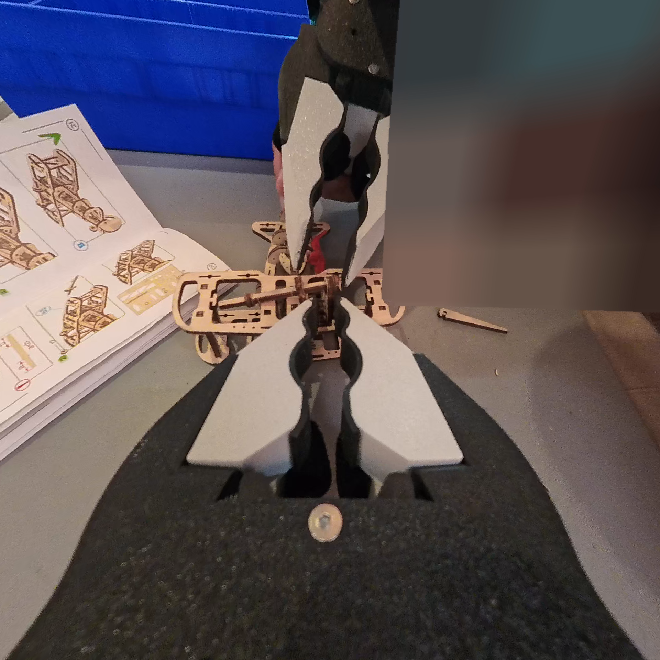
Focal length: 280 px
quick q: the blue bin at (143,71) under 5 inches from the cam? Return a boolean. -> false
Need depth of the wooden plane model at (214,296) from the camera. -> 6.0 inches
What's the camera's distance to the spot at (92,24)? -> 8.2 inches
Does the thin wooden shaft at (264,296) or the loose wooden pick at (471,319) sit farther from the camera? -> the loose wooden pick
